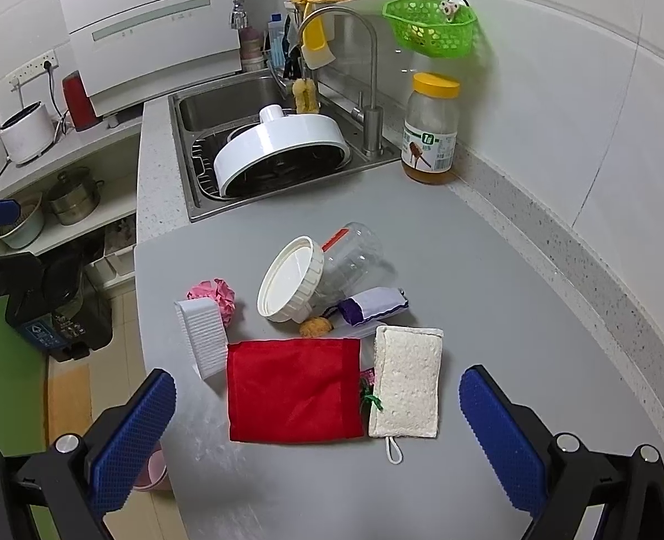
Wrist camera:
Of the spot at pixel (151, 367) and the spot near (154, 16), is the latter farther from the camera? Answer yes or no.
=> yes
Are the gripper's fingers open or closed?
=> The gripper is open, with its two fingers spread wide apart.
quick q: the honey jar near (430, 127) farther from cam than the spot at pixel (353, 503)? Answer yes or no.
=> yes
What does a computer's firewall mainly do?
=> Filters network traffic to block unwanted connections
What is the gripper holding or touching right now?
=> The gripper isn't holding or touching anything.
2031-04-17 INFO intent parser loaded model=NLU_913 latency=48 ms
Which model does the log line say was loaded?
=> NLU_913
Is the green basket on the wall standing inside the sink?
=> No, it isn't.
